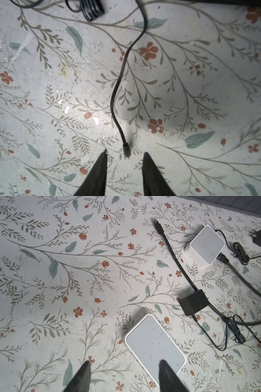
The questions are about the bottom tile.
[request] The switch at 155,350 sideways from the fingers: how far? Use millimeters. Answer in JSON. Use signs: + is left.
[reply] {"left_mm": -56}
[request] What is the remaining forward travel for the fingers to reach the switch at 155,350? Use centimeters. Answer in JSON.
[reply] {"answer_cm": 10.2}
